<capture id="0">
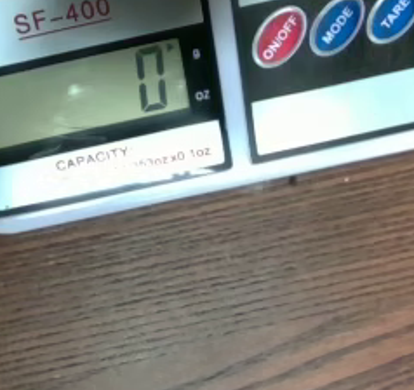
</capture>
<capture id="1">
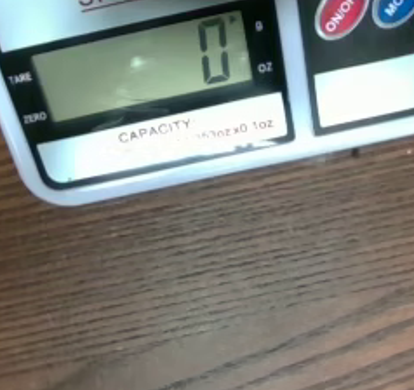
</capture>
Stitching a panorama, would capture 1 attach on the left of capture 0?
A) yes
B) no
A
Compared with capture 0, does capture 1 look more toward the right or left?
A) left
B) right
A
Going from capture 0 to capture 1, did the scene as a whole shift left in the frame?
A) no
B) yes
A
